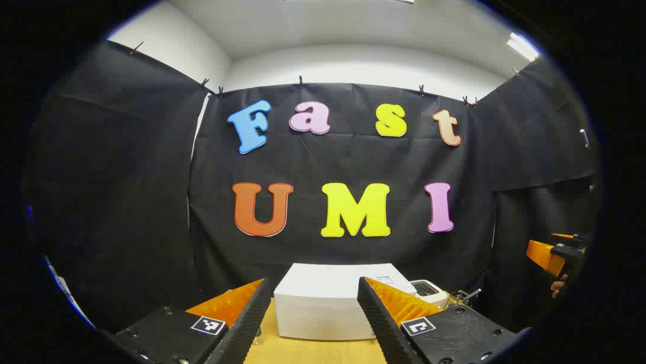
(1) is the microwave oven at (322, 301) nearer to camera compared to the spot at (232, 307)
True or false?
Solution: false
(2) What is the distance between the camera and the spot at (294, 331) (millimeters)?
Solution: 385
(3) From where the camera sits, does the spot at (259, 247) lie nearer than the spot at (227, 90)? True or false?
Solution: true
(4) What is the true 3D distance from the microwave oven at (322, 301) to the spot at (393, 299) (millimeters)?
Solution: 397
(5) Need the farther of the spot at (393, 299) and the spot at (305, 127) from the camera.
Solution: spot at (305, 127)
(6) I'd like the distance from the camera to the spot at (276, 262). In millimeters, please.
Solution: 823
